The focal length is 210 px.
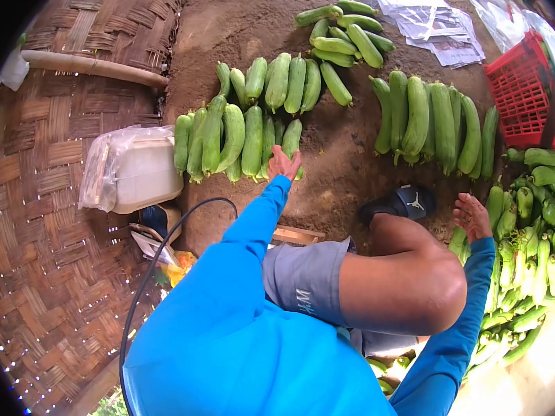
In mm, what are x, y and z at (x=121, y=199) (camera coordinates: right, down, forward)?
(-553, -35, 605)

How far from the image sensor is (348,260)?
30.0cm

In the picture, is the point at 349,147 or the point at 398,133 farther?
the point at 349,147

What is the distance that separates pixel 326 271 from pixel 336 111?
0.527 m

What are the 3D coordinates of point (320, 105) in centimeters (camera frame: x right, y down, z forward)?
(13.5, -33.6, 62.9)

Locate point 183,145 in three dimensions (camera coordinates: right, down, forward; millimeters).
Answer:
(-352, -236, 716)

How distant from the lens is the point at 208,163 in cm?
55.0

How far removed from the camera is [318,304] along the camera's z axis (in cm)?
28.5

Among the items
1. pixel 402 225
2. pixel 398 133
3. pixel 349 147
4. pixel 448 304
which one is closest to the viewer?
pixel 448 304

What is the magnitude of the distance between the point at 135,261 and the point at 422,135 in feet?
4.394

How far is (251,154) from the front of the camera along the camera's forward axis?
0.600m

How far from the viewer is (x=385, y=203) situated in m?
0.550

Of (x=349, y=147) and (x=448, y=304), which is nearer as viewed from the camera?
(x=448, y=304)

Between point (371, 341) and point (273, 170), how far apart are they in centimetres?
49.2

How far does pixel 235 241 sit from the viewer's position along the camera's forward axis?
0.356 meters

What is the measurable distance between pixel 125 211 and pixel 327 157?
74.0 centimetres

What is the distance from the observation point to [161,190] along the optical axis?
2.501 feet

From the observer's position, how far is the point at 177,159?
727mm

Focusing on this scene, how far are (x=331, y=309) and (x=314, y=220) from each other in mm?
466

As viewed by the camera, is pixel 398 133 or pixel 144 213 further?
pixel 144 213

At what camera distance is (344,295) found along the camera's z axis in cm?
25.5

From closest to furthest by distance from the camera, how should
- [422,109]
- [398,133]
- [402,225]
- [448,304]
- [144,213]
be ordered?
[448,304] → [402,225] → [422,109] → [398,133] → [144,213]

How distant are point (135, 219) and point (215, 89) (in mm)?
748
